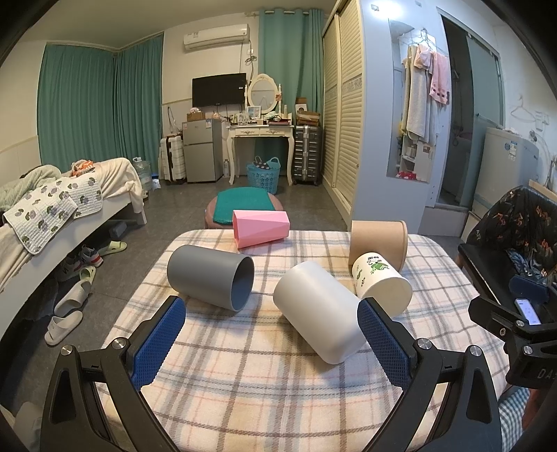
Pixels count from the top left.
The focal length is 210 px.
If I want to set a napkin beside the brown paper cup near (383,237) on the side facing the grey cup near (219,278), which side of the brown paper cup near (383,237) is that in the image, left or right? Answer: Left
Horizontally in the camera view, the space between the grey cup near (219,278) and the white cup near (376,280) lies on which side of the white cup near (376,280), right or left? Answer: Left
